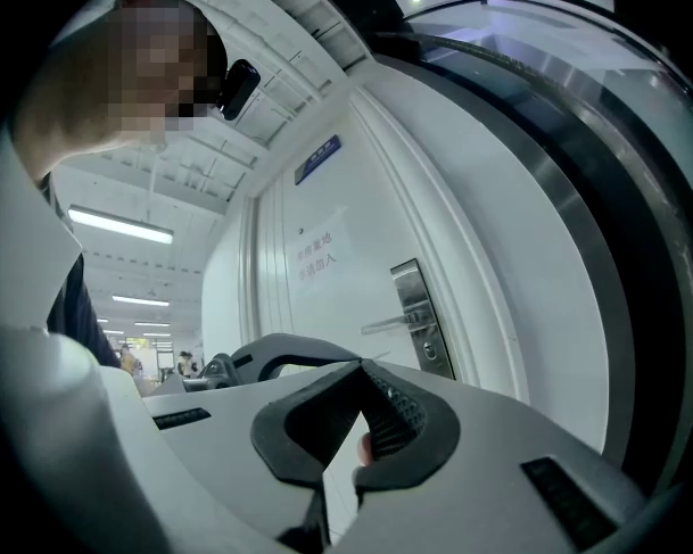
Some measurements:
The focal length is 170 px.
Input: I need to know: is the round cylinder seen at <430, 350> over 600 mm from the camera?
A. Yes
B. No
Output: B. No
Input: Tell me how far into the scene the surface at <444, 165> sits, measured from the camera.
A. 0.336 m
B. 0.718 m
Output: A. 0.336 m
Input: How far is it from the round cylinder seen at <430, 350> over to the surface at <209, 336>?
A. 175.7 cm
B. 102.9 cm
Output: A. 175.7 cm
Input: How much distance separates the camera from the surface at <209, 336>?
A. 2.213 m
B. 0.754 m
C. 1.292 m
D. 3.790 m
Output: C. 1.292 m
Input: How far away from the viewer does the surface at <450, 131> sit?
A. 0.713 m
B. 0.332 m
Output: B. 0.332 m
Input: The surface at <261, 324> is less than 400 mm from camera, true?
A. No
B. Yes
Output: A. No
